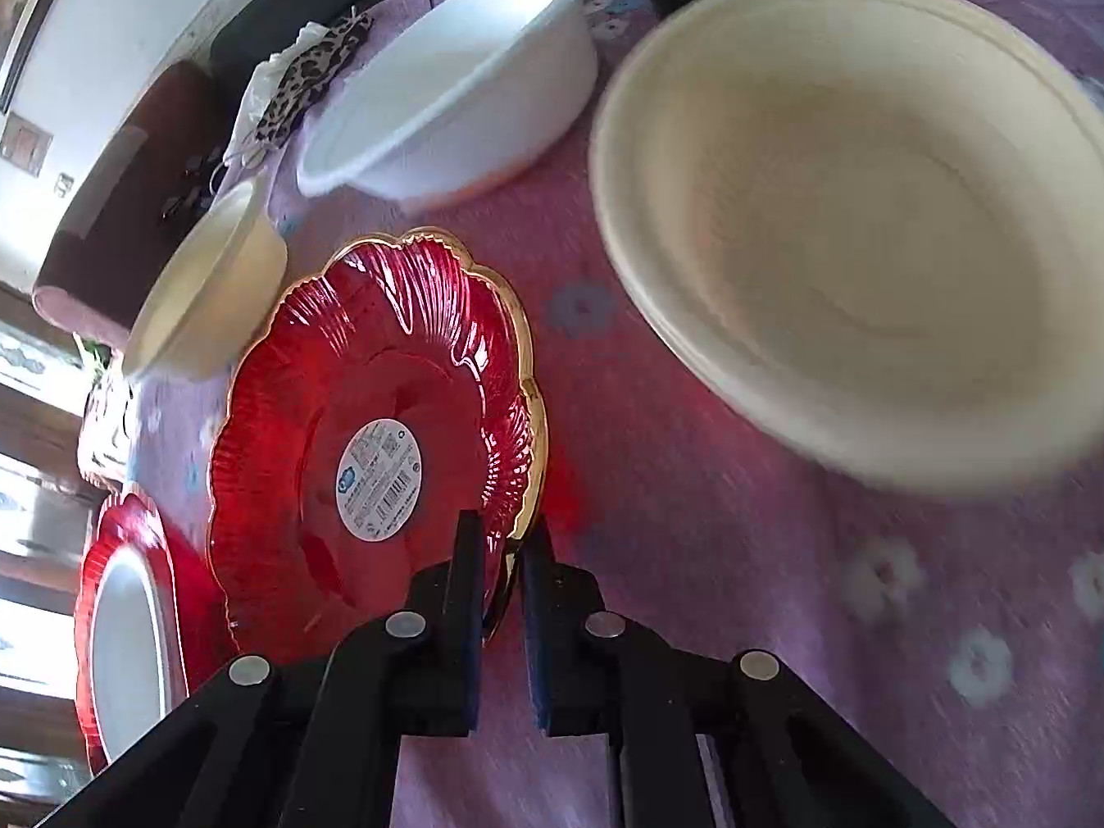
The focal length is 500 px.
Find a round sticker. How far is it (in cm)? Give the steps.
Location: (379, 478)
Edges: (374, 541), (383, 418)
Size in the image = √((383 - 374)² + (541 - 418)²) = 123 px
Real size ≈ 4.2 cm
Distance from the camera = focal length × real size / size in the image = 500 × 4.2 / 123 = 17.1 cm
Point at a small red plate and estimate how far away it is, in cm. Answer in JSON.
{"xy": [337, 353], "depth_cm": 18.8}
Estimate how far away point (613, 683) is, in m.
0.07
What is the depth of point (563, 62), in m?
0.14
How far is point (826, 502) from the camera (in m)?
0.10
